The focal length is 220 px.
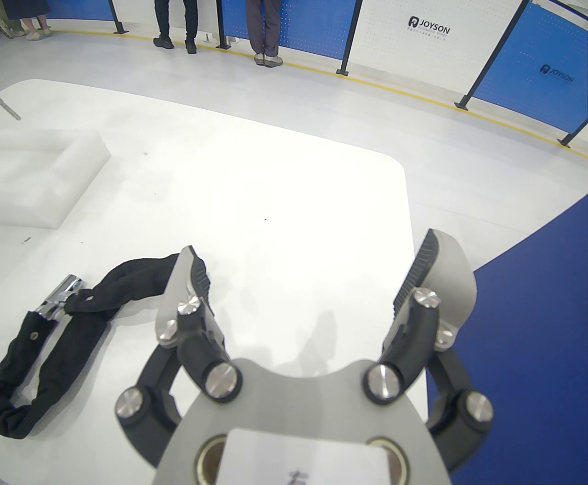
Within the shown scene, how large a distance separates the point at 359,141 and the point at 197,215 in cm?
173.7

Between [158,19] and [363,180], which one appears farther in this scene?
[158,19]

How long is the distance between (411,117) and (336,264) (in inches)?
96.50

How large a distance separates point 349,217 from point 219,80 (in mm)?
2426

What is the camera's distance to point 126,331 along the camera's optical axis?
214mm

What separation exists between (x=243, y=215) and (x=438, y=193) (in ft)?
5.22

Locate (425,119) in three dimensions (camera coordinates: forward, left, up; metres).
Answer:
(2.256, -1.210, 1.110)

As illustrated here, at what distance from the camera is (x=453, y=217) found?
1415 millimetres

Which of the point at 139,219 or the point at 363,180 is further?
the point at 363,180

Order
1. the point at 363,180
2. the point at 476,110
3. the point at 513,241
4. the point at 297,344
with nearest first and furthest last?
the point at 297,344 → the point at 363,180 → the point at 513,241 → the point at 476,110

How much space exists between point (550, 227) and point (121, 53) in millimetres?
3652

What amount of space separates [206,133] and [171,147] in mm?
74

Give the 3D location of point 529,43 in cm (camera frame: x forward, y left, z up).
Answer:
(203.7, -221.7, 184.4)

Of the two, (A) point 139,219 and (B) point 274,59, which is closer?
(A) point 139,219

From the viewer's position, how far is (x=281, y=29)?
2329mm

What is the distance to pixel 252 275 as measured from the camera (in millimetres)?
277

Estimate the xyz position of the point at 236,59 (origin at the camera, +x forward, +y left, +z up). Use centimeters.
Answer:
(250.0, 82.6, 197.9)

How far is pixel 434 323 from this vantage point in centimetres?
7.1

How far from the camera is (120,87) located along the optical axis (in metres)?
1.74

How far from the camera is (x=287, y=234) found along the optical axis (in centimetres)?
32.4

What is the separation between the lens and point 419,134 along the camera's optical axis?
2024mm

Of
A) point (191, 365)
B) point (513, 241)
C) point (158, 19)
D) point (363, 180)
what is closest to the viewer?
point (191, 365)

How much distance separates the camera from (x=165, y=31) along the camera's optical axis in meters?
2.25
